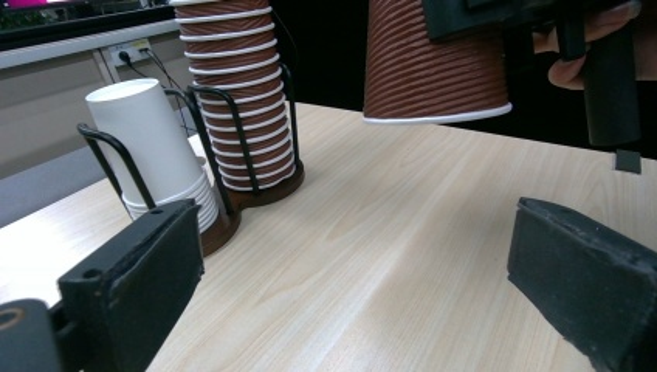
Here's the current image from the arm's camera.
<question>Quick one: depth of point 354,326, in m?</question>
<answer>~0.234 m</answer>
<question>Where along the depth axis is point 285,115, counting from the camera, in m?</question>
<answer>~0.354 m</answer>
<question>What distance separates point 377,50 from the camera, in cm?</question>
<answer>~19.4 cm</answer>
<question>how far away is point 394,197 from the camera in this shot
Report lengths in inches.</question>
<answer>~13.8 in</answer>
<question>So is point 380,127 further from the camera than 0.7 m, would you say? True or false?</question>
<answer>false</answer>
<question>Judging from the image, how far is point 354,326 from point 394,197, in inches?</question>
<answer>~6.0 in</answer>
